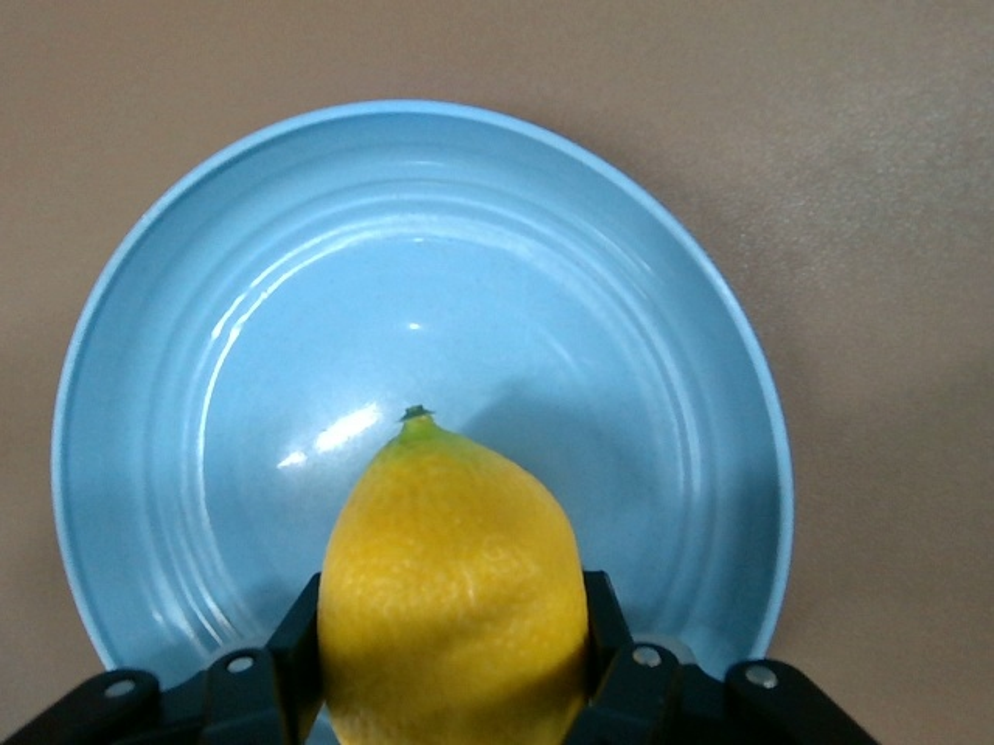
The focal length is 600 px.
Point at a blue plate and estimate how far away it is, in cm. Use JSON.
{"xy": [235, 359], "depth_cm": 17.8}
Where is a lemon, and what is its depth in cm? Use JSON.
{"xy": [454, 584], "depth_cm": 11.3}
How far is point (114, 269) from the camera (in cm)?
15.6
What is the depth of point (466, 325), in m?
0.164
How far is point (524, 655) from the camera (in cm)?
11.3
